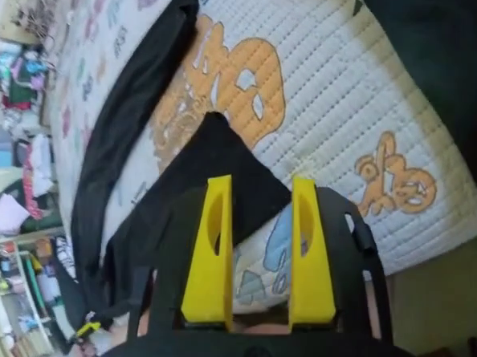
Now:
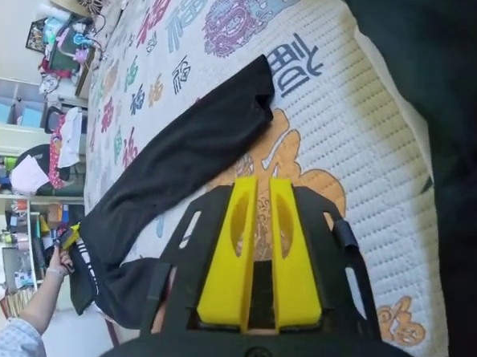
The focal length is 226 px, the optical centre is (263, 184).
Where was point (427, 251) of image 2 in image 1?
[387, 67]
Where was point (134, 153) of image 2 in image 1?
[89, 134]
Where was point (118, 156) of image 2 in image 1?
[79, 149]
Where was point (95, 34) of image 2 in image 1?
[47, 56]
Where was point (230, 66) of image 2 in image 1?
[159, 7]
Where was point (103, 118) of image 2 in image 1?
[63, 126]
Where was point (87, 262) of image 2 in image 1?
[74, 276]
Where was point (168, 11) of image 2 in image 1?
[106, 1]
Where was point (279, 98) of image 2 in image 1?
[201, 7]
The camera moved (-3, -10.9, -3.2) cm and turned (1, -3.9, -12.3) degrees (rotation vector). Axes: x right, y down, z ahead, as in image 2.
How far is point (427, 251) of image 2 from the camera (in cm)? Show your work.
Same point in image 1: (387, 67)
Lens distortion: too large to triangulate
Depth by eye ≈ 15.1 cm
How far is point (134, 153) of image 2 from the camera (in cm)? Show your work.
Same point in image 1: (89, 134)
Lens distortion: too large to triangulate
Depth by eye ≈ 48.6 cm
